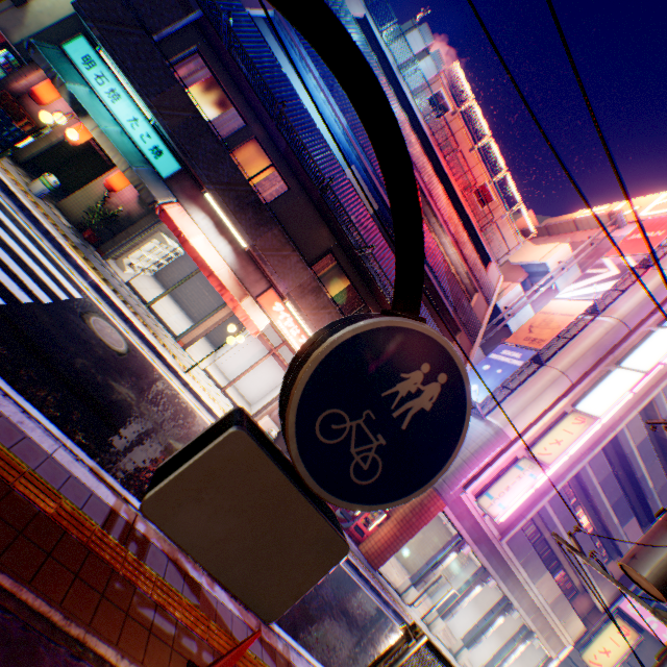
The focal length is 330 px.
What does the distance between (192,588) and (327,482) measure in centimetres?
522

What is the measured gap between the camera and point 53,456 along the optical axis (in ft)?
13.4

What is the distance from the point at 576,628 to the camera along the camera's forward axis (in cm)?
1989

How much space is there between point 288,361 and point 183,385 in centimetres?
657

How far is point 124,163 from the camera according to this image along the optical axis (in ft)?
33.5

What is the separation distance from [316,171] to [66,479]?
1103 cm

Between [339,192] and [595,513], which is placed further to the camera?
[595,513]

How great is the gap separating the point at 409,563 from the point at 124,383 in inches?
1042

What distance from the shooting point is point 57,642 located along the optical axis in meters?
2.76

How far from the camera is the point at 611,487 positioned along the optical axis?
19016 millimetres

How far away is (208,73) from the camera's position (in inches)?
459

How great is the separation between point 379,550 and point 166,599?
1394 cm

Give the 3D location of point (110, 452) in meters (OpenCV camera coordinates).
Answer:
(-3.60, 1.93, 5.39)

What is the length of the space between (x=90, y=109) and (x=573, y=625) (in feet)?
111

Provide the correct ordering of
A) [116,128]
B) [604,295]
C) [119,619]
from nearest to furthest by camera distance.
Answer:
1. [119,619]
2. [116,128]
3. [604,295]

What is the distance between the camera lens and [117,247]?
452 inches

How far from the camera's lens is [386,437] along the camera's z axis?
922 millimetres

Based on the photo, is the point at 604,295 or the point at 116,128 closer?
the point at 116,128

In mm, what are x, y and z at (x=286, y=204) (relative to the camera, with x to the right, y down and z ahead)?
(-1798, -4882, 12648)

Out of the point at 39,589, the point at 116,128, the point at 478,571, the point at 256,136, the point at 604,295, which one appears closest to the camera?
the point at 39,589

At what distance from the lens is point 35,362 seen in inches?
209

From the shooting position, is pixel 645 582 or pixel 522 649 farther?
pixel 522 649

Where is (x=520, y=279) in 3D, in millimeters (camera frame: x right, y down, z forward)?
(13988, -4013, 24938)
